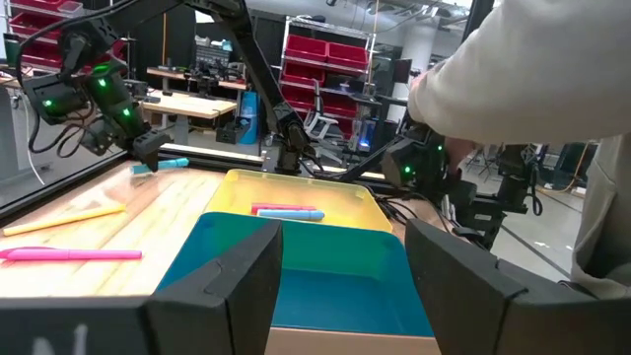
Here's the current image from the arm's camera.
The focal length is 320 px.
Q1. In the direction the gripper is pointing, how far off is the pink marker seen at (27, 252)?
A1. Roughly 21.0 centimeters.

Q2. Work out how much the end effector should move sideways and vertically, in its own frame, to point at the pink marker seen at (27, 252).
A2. You'd move 34.0 centimeters left and 14.4 centimeters down.

